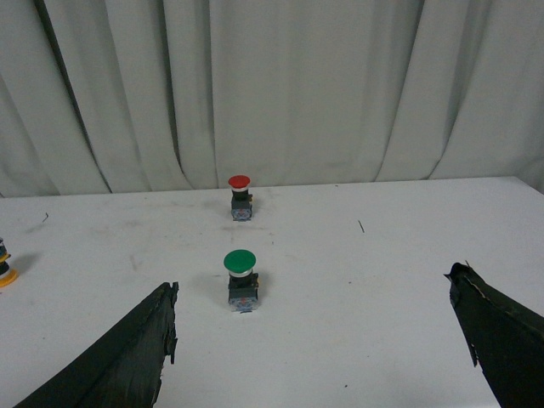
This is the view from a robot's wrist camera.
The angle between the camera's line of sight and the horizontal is 31°.
